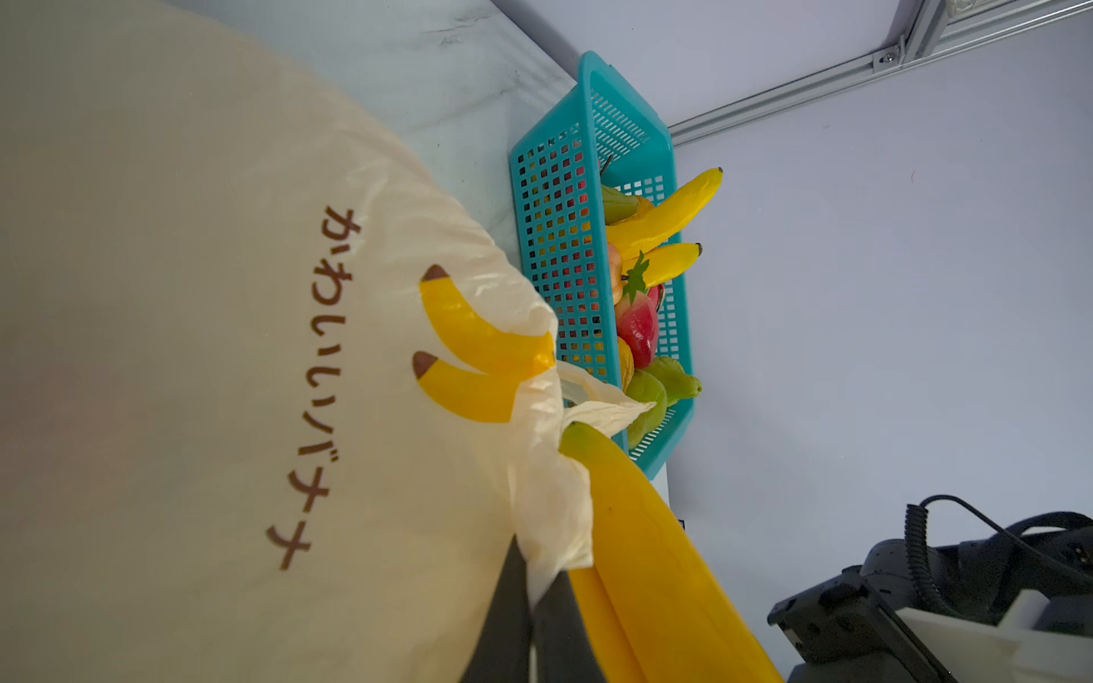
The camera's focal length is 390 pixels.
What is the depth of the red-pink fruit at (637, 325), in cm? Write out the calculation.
Actual size ≈ 6.5 cm
Edges: (633, 301), (644, 367)
Size in the image = √((644 − 633)² + (367 − 301)²) = 67 px
Distance = focal length × actual size / size in the image = 390 × 6.5 / 67 = 37.8 cm
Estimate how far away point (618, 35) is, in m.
0.471
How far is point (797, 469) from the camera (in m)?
0.682
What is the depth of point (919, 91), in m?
0.557
